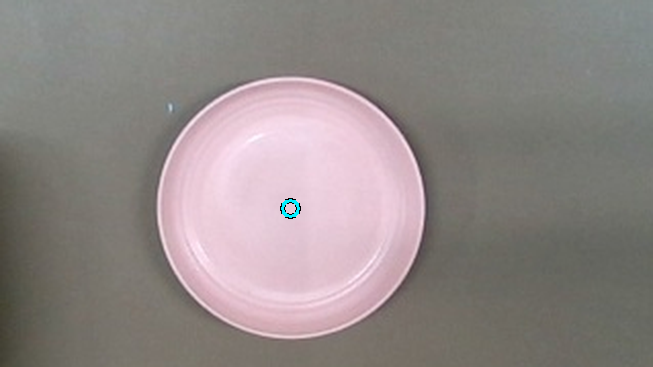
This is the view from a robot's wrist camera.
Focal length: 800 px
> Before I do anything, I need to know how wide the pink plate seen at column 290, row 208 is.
Approx. 20.1 cm.
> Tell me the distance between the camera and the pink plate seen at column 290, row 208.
Approx. 61.5 cm.
